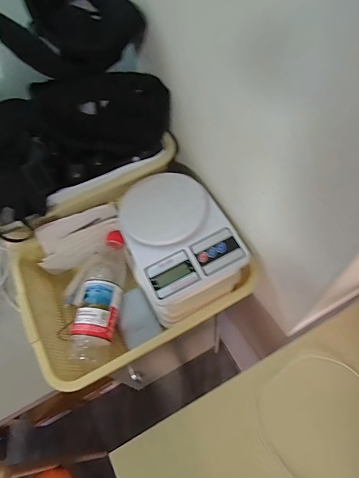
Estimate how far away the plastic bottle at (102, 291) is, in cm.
53.7
